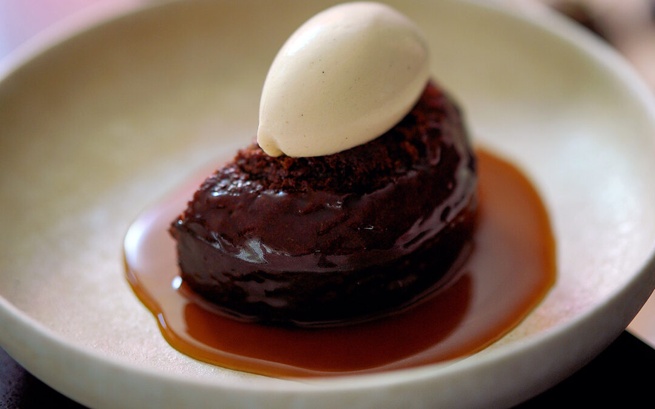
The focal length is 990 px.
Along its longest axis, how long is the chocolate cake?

~7.4 centimetres.

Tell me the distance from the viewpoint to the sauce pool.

~23.7 centimetres.

